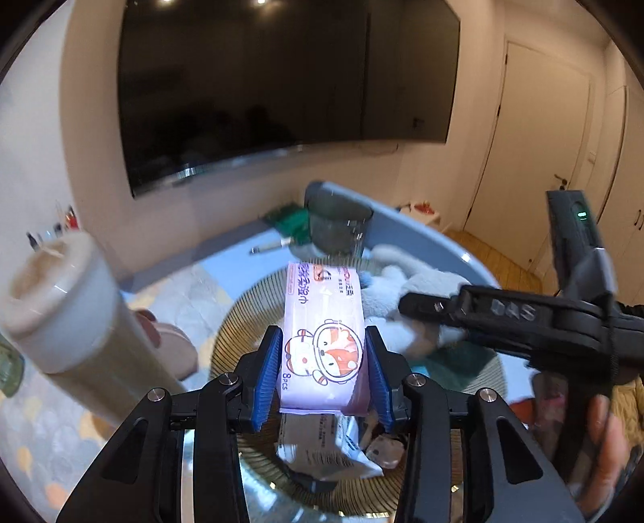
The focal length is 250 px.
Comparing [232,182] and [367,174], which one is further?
[367,174]

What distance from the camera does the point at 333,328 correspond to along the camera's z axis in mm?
110

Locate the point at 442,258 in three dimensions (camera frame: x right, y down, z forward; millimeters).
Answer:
(193, -15, 355)

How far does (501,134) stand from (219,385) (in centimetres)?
260.4

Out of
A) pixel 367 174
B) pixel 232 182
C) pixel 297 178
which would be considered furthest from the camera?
pixel 367 174

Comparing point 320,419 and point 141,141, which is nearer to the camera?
point 320,419

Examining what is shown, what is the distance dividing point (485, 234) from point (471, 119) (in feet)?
4.888

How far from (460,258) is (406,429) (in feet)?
1.102

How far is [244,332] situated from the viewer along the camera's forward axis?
0.220 metres

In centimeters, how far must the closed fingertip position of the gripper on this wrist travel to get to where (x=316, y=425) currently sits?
6.3

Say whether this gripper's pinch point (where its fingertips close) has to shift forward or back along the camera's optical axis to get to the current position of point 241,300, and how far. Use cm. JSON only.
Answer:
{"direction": "forward", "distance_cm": 9.1}

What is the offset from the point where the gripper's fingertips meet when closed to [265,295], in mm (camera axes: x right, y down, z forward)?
(-55, -7, 117)

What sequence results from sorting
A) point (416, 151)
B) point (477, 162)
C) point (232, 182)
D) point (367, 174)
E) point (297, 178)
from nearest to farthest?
point (232, 182)
point (297, 178)
point (367, 174)
point (416, 151)
point (477, 162)

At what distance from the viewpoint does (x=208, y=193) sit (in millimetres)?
382

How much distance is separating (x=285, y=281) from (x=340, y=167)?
17.68 inches

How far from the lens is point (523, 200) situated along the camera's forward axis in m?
1.717

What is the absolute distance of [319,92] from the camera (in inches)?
12.26

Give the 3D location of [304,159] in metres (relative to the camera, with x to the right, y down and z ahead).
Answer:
(-0.032, -0.240, 0.505)

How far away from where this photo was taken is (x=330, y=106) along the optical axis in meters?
0.340

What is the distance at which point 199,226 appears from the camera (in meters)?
0.404

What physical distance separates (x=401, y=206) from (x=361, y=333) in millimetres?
1034

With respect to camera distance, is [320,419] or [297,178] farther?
[297,178]

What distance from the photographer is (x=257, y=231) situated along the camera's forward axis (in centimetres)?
46.3

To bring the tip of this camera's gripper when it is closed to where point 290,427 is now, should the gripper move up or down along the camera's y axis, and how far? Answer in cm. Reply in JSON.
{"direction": "down", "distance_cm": 6.6}

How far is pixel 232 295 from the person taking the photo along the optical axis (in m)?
0.324

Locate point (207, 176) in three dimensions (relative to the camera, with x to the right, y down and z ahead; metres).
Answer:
(-0.186, -0.154, 0.363)

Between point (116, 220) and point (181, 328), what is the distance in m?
0.201
